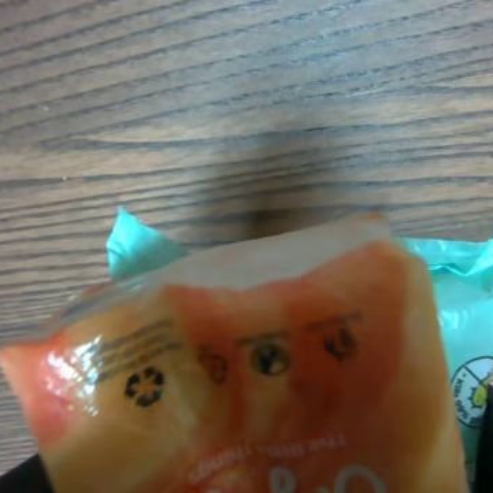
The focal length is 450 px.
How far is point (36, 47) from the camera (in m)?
0.163
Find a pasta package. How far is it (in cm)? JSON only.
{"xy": [238, 374], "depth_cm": 6.3}
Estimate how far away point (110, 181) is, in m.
0.176
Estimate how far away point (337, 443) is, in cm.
6.2
